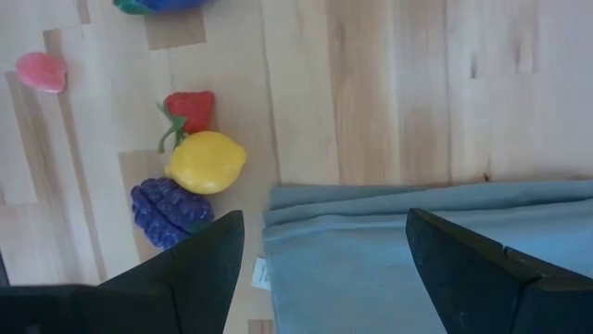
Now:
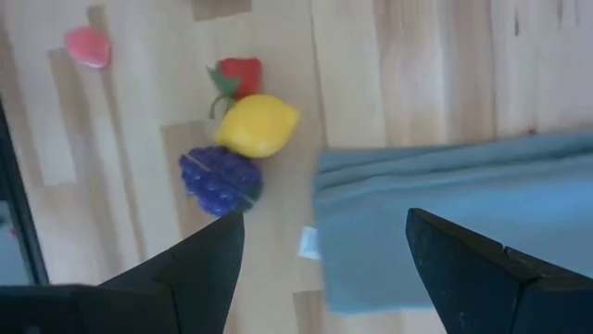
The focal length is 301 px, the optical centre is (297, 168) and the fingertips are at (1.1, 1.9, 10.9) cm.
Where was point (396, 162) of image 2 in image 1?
[347, 202]
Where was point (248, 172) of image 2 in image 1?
[196, 208]
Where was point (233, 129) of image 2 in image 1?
[182, 166]
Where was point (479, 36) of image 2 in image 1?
[435, 78]
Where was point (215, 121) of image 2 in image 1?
[165, 155]
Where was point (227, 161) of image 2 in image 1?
[175, 198]
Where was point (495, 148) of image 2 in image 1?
[447, 193]
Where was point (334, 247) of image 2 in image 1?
[286, 279]
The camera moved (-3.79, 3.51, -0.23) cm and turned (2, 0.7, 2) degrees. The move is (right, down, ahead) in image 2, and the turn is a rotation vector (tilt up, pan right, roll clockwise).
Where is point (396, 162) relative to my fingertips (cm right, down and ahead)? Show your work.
Same point in image 1: (347, 202)
Lens distortion: small
Without the rotation = (347, 202) rotated by (-2, -0.7, -2) degrees = (345, 211)
Disparity in x = 345 - 396 = -51 px
Pixels from centre = 345 - 297 = 48 px
Depth = (focal length · move right - pixels from centre · move ahead) / disparity = (301 · (-3.79) - 48 · (-0.23)) / (-51) = (-1140.79 - (-11.04)) / (-51) = -1129.75 / (-51) = 22.2 cm
Right of the camera = (x - centre x) · depth / focal length = (396 - 297) · 22.2 / 301 = 7.3 cm
Down from the camera = (y - centre y) · depth / focal length = (162 - 168) · 22.2 / 301 = -0.4 cm
Offset = (right, down, depth) - fingertips = (7.3, -0.4, 22.2) - (1.1, 1.9, 10.9) = (6.2, -2.3, 11.3) cm
Would the fingertips close on that exact spot? no
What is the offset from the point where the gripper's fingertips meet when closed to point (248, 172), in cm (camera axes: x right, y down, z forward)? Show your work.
Same point in image 1: (196, 208)
Lens distortion: small
Without the rotation = (196, 208) rotated by (-2, -0.7, -2) degrees = (193, 223)
Disparity in x = 193 - 248 = -55 px
Pixels from centre = 193 - 297 = -104 px
Depth = (focal length · move right - pixels from centre · move ahead) / disparity = (301 · (-3.79) - (-104) · (-0.23)) / (-55) = (-1140.79 - 23.92) / (-55) = -1164.71 / (-55) = 21.2 cm
Right of the camera = (x - centre x) · depth / focal length = (248 - 297) · 21.2 / 301 = -3.5 cm
Down from the camera = (y - centre y) · depth / focal length = (172 - 168) · 21.2 / 301 = 0.3 cm
Offset = (right, down, depth) - fingertips = (-3.5, 0.3, 21.2) - (1.1, 1.9, 10.9) = (-4.6, -1.6, 10.3) cm
Would the fingertips close on that exact spot? no
